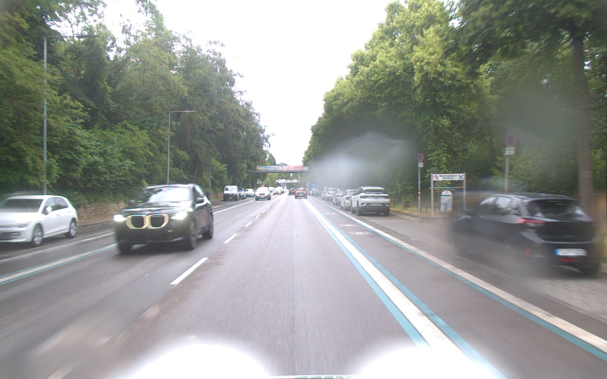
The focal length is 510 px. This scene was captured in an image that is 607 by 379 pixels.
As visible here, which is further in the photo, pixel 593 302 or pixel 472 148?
pixel 472 148

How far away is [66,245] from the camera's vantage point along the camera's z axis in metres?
15.7

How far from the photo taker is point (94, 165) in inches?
1128

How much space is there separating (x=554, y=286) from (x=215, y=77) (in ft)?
163

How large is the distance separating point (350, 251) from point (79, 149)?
18.1 meters

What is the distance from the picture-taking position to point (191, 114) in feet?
169

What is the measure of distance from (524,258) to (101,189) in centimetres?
2858

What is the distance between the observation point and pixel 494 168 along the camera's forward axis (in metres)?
36.3

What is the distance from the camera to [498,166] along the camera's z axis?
3724cm

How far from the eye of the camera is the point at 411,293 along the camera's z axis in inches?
296

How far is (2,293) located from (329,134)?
42.4 metres

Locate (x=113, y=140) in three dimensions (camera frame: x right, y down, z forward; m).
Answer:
(-11.63, -2.61, 30.45)

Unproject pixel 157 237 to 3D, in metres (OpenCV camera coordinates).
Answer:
(-3.79, 1.21, 12.83)

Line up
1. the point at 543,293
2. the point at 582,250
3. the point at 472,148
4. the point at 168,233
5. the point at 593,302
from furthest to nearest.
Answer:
the point at 472,148 > the point at 168,233 > the point at 582,250 > the point at 543,293 > the point at 593,302

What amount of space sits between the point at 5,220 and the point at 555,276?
14.4 meters

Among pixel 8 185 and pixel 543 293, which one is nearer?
pixel 543 293

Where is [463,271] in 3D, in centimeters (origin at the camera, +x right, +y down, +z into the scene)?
(287, 151, 947)

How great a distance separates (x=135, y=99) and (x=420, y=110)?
1007 inches

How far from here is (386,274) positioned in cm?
915

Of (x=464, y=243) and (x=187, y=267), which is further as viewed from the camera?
(x=464, y=243)

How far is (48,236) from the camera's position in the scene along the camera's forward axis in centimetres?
1607

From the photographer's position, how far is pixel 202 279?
858 centimetres

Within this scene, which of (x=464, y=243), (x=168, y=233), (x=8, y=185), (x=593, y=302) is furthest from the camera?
(x=8, y=185)
